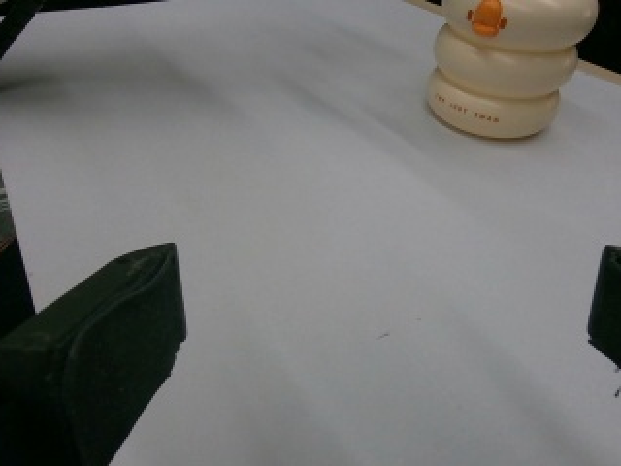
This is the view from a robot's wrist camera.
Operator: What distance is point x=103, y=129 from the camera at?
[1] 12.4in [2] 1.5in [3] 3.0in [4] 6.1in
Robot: [1]
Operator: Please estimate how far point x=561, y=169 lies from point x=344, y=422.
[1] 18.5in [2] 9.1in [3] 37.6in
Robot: [2]
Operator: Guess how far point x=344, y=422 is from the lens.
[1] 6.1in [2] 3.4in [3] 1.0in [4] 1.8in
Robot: [1]
